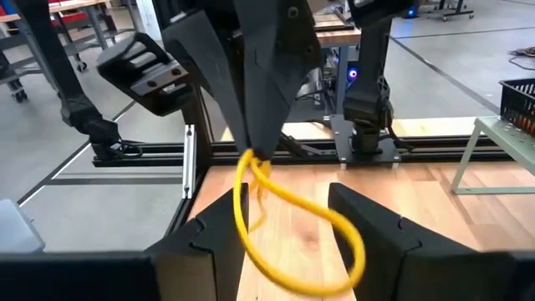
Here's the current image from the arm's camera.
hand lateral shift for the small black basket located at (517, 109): 337 mm to the right
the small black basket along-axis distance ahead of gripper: 275 mm
